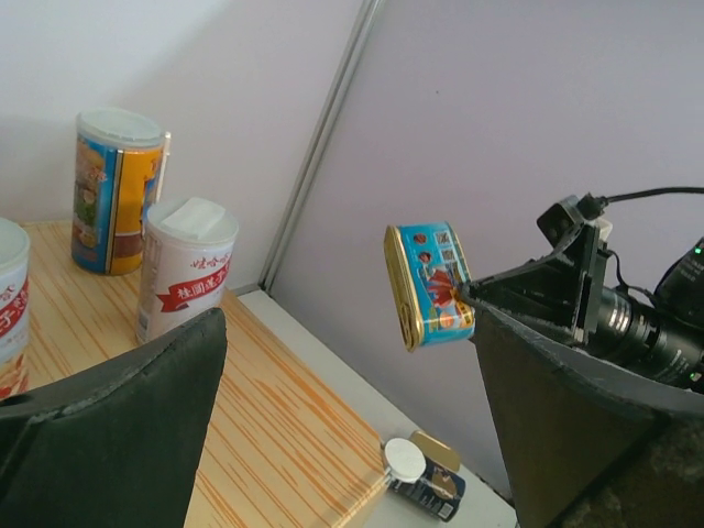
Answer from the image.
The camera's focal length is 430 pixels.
Lining my fingers up with the white-red can at 191,231 takes a sideways move of 11.4cm to the left.
The Euclidean distance from the gripper fingertips to the white lid at 404,457 is 24.3cm.
The forward distance from the fingertips along the gripper's pointing direction to the white-red can at 191,231 is 13.4cm.
